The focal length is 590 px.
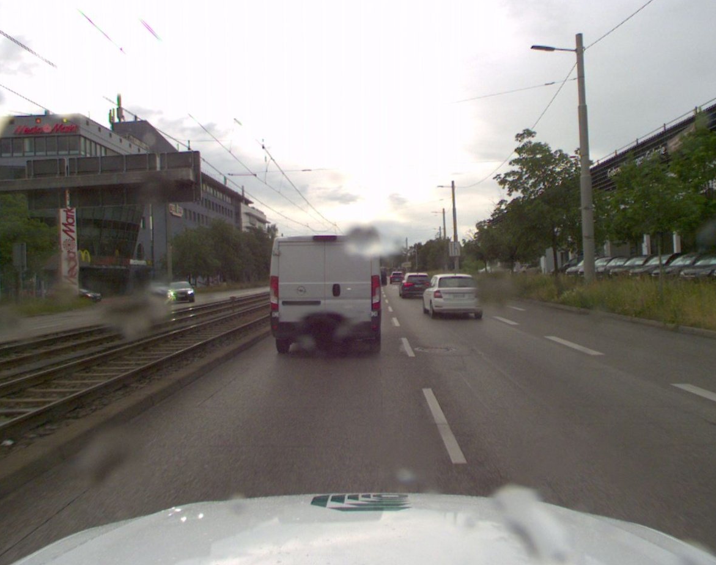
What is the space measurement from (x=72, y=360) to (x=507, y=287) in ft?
81.5

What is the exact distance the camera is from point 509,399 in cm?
719

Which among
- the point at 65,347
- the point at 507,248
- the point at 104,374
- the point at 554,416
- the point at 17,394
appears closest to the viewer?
the point at 554,416

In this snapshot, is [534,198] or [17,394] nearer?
[17,394]

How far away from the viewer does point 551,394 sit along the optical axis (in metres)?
7.33

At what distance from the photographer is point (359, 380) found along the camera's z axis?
8517 millimetres

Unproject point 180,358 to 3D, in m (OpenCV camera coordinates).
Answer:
(-3.26, 1.36, 10.87)

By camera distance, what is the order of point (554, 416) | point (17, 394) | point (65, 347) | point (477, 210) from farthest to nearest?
point (477, 210) → point (65, 347) → point (17, 394) → point (554, 416)

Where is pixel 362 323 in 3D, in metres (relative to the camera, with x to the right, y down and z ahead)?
(0.06, 0.67, 10.00)

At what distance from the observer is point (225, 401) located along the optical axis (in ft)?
23.7

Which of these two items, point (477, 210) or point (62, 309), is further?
point (477, 210)

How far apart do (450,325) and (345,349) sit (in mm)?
7271

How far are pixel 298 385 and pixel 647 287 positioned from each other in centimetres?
1456

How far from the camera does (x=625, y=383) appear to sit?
8.05 m

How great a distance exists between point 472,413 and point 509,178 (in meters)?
24.4

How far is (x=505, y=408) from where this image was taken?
6762mm

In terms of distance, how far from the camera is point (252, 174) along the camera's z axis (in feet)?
81.0

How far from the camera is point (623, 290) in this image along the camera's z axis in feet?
63.3

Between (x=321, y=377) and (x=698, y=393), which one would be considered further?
(x=321, y=377)

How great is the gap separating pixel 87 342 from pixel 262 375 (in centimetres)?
668

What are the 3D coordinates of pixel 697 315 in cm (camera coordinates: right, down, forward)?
(817, 77, 1438)

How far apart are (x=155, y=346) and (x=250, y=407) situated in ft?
24.2

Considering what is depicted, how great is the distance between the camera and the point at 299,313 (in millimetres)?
10019
